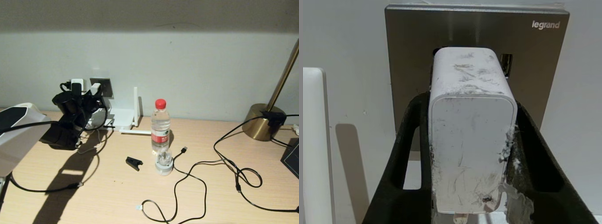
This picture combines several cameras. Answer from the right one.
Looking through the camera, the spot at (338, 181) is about 20.8 cm away.
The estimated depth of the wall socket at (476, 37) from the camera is 14.2 cm.
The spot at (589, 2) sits 14.3 cm from the camera.
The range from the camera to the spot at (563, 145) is 19.0 cm.
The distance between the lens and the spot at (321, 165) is 13.3 cm.
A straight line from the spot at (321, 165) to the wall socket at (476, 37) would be 9.6 cm long.
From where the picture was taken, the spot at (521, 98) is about 16.1 cm away.
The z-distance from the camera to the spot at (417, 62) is 14.8 cm.
